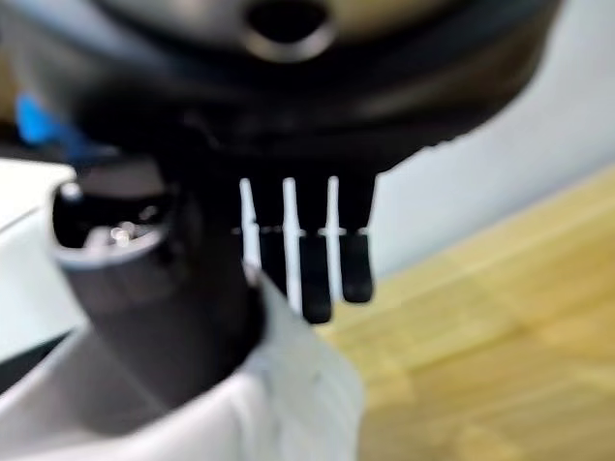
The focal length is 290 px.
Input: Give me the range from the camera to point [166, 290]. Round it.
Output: 2 inches
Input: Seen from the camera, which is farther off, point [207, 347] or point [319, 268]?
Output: point [319, 268]
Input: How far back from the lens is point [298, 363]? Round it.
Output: 3 inches
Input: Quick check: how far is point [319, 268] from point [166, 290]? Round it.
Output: 3 inches
